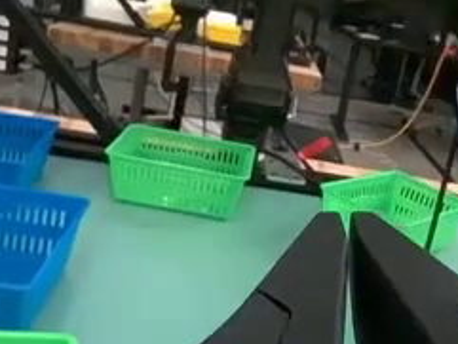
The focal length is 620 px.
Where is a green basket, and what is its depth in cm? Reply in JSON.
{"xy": [179, 172], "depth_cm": 63.6}
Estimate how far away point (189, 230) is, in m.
0.62
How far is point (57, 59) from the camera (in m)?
0.81
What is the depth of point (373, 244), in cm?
9.1
